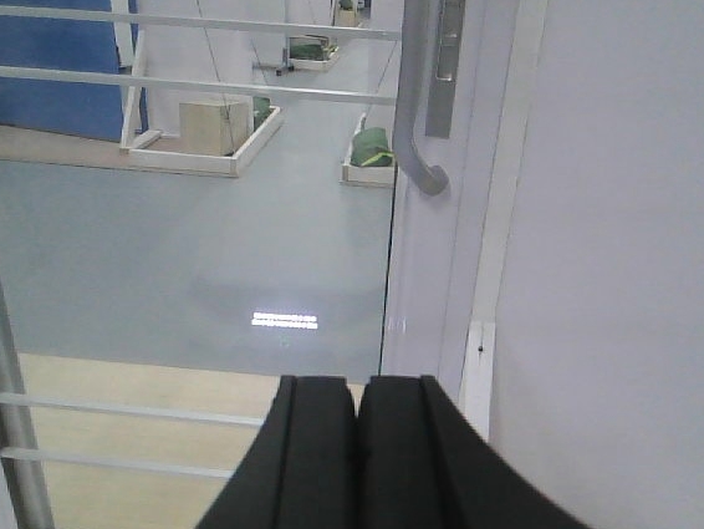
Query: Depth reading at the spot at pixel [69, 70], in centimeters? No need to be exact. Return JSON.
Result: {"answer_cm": 71}
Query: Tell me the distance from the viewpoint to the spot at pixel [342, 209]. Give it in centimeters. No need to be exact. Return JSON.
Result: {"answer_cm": 76}
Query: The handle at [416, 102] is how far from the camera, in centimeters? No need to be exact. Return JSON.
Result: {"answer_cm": 63}
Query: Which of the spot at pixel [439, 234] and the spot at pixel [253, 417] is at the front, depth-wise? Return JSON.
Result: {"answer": "spot at pixel [439, 234]"}
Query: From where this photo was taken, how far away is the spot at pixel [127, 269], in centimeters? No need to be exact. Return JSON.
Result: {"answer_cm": 83}
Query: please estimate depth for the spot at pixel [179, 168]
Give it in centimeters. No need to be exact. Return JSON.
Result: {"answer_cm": 75}
